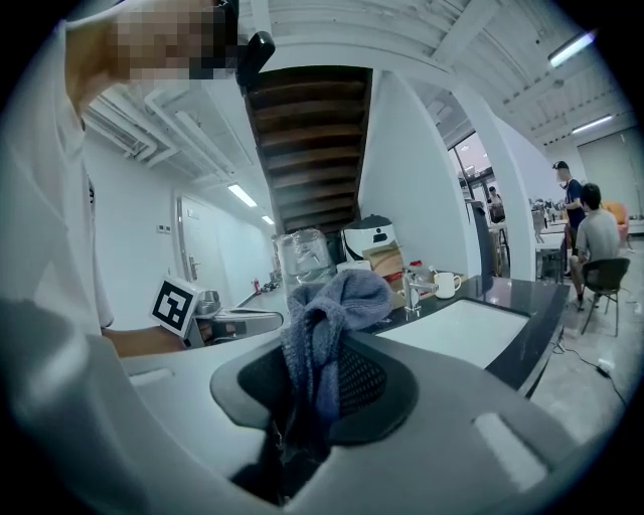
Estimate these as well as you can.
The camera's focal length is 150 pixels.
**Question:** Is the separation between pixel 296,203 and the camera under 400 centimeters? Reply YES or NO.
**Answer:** YES

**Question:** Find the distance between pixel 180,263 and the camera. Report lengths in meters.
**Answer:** approximately 1.530 meters

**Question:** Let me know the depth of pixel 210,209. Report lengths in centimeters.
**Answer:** approximately 237.5 centimeters

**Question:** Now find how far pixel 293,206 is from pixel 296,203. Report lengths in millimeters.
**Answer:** approximately 66 millimeters

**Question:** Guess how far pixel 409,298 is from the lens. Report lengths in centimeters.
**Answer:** approximately 52.2 centimeters

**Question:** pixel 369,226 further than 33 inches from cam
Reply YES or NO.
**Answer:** YES

